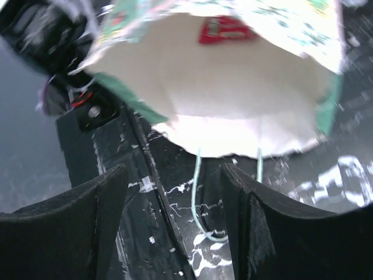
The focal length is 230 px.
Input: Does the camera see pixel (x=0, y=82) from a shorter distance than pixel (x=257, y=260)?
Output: No.
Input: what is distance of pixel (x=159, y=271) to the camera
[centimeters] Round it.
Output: ~27 centimetres.
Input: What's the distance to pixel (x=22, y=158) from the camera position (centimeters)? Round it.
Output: ~38 centimetres.
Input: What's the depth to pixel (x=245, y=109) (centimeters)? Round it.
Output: ~30 centimetres.
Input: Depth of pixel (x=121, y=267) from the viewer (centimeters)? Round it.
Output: ~28 centimetres.
